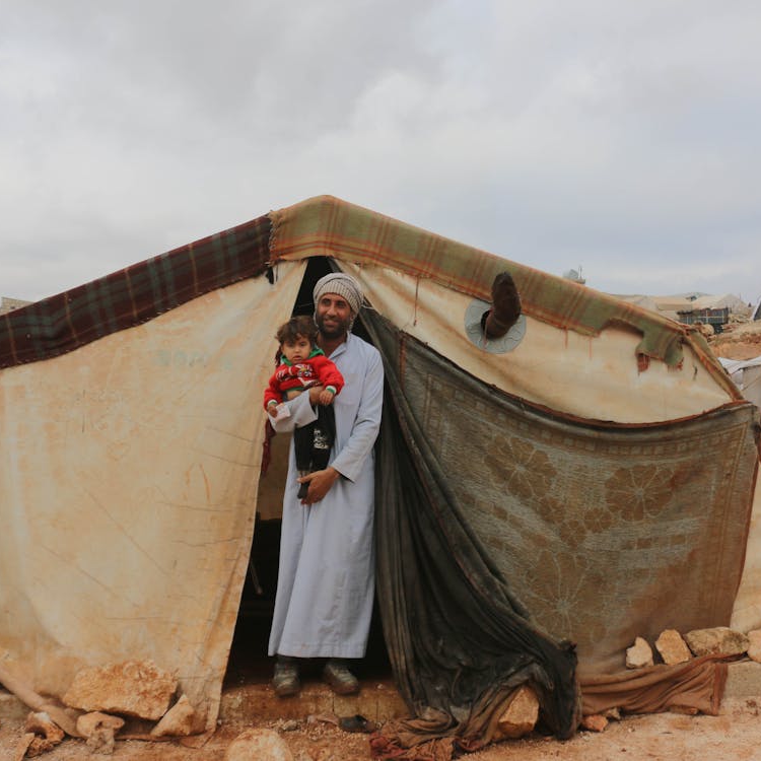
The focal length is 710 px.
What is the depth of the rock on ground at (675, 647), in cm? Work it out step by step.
Edges: (663, 630), (680, 664)
Actual size ~ 17.4 cm
Size in the image = sqrt((680 - 663)**2 + (664 - 630)**2) = 38 px
Distance from the camera = focal length * actual size / size in the image = 710 * 17.4 / 38 = 325.1 cm
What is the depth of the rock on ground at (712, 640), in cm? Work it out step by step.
Edges: (686, 642), (748, 642)
Actual size ~ 29.2 cm
Size in the image = 748 - 686 = 62 px
Distance from the camera = focal length * actual size / size in the image = 710 * 29.2 / 62 = 334.4 cm
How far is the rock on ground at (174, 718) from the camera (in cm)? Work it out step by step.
Edges: (187, 697), (152, 736)
Actual size ~ 21.3 cm
Size in the image = sqrt((187 - 152)**2 + (736 - 697)**2) = 52 px
Distance from the camera = focal length * actual size / size in the image = 710 * 21.3 / 52 = 290.8 cm
